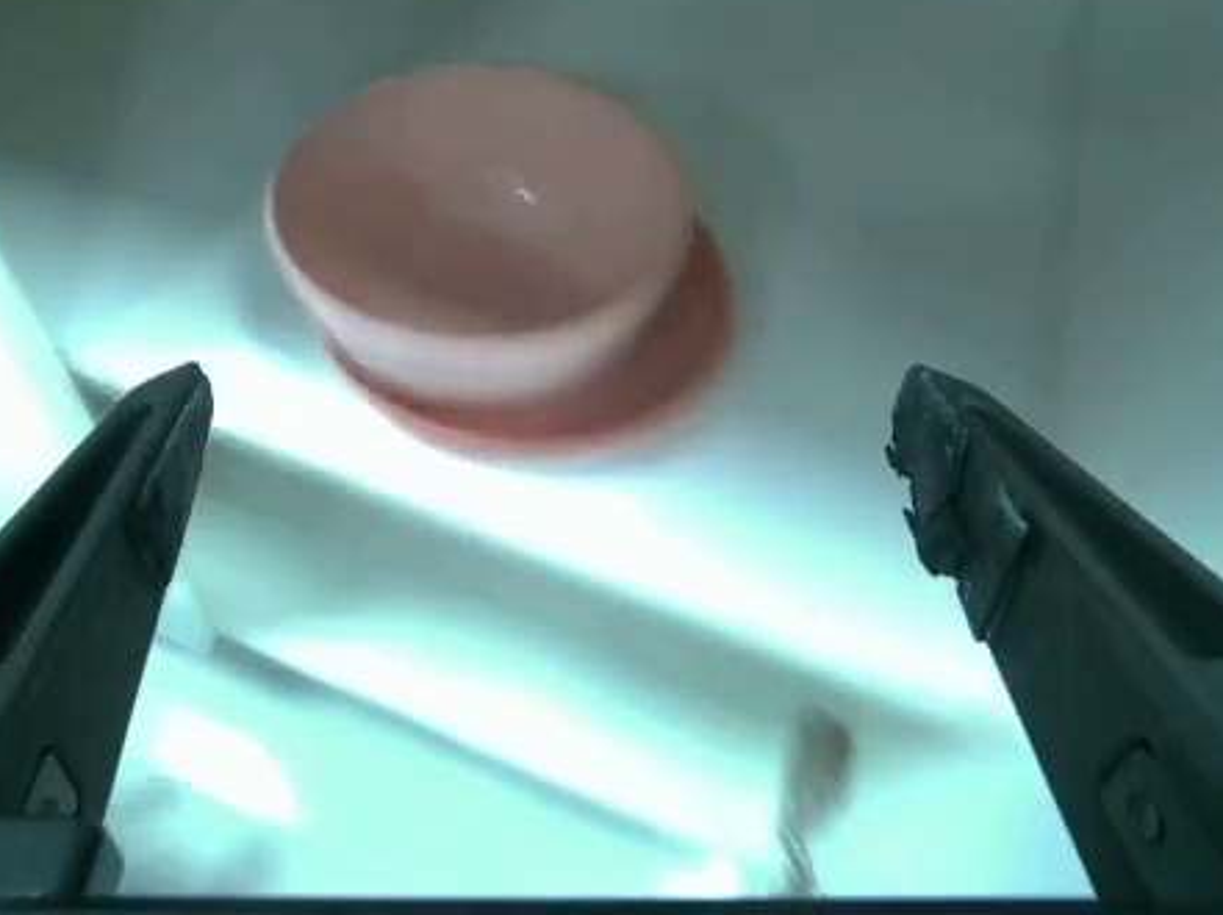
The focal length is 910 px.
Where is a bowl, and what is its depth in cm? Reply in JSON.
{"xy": [481, 212], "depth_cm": 33.5}
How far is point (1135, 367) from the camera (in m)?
0.315
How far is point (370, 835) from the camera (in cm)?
62.6
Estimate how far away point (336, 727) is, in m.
0.663
